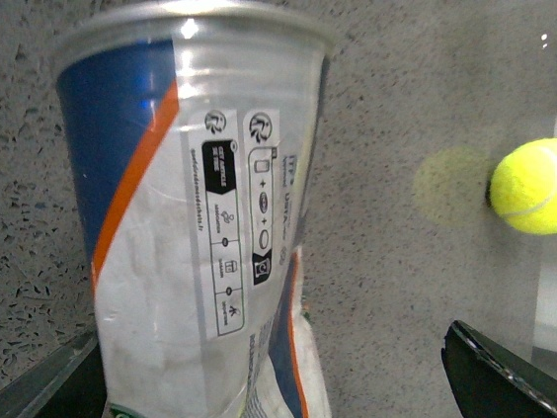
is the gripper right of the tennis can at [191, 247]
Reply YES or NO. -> YES
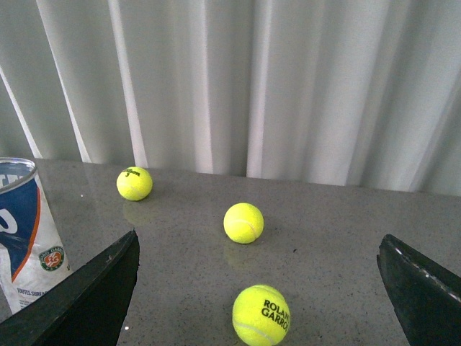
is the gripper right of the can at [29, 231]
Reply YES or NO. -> YES
